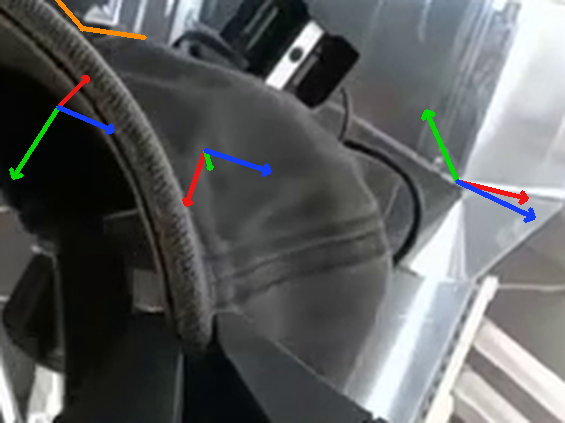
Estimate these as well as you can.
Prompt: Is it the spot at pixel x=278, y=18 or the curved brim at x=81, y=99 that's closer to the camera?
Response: The curved brim at x=81, y=99.

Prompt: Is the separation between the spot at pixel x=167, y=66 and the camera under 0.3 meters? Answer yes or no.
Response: Yes.

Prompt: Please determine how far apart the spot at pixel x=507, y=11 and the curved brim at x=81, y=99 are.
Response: Approx. 1.79 meters.

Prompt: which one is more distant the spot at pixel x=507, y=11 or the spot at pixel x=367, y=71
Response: The spot at pixel x=367, y=71.

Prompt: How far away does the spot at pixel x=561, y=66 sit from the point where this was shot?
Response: Approx. 1.85 meters.

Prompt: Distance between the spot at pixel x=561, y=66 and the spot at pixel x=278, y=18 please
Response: Approx. 1.63 meters.

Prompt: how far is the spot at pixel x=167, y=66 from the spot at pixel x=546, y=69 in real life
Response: Approx. 1.81 meters.

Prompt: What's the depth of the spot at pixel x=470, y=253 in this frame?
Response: Approx. 1.99 meters.

